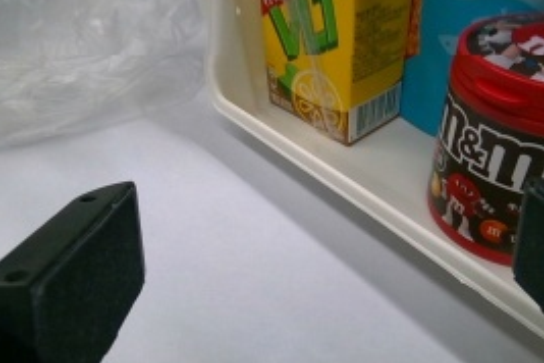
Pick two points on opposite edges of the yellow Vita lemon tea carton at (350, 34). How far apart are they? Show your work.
True span ~ 7.8 cm
Edge pixels: (263, 34), (418, 34)
Span in the image = 418 - 263 = 155 px
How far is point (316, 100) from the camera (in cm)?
22.5
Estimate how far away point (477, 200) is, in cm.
15.2
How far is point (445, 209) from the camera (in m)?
0.17
